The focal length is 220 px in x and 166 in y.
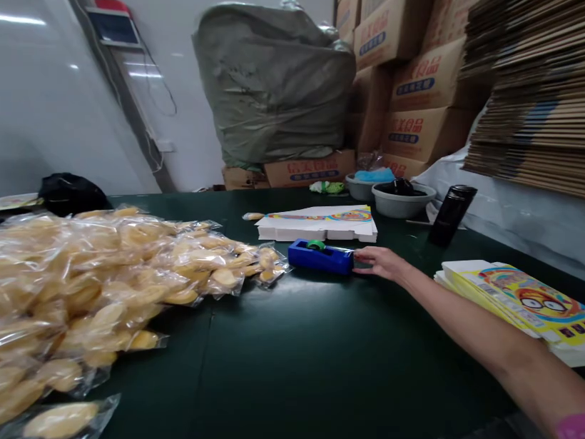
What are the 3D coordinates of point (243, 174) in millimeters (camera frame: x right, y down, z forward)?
(-308, -381, 1558)

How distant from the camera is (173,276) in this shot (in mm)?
429

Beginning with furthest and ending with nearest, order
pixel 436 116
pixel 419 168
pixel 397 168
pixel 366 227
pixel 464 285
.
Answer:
1. pixel 397 168
2. pixel 419 168
3. pixel 436 116
4. pixel 366 227
5. pixel 464 285

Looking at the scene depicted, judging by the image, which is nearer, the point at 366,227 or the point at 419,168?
the point at 366,227

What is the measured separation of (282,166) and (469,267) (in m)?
0.993

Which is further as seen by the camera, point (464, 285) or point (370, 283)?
point (370, 283)

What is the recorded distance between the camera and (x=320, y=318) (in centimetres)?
37.6

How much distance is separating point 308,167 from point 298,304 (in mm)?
958

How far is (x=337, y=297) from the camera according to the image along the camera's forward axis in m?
0.418

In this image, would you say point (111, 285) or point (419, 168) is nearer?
point (111, 285)

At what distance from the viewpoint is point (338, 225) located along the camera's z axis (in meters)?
0.645

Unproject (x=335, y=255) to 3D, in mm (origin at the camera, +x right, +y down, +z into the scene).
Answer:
(96, 106, 480)

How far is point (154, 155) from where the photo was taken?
1895 millimetres

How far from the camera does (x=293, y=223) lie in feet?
2.240

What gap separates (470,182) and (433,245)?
0.319m

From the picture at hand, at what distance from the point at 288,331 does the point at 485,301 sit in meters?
0.333

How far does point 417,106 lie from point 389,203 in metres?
0.522

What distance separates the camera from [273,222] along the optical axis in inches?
27.62

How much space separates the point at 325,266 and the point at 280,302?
134mm

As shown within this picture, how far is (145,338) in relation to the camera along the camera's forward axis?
358 mm

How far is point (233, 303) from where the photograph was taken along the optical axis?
43.5 centimetres

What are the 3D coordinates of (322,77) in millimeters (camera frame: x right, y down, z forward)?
(121, -711, 895)

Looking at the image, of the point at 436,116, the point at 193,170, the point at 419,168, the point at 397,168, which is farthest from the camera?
the point at 193,170
